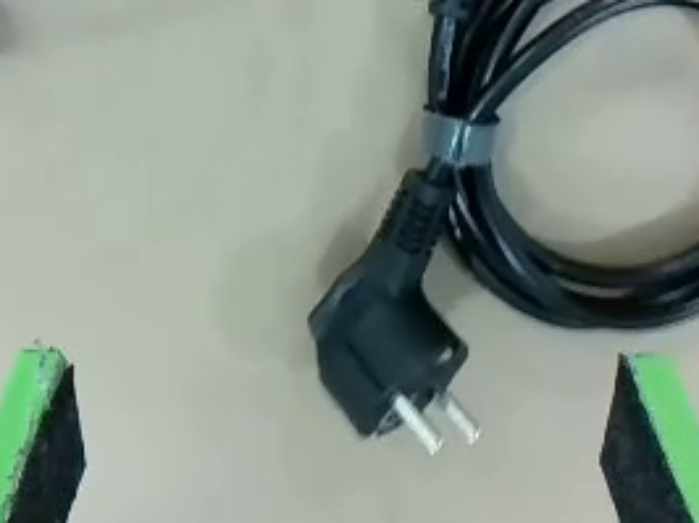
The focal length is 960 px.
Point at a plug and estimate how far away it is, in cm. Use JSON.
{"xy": [392, 358], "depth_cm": 23.9}
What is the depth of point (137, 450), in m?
0.27
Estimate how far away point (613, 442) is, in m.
0.13
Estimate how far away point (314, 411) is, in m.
0.28
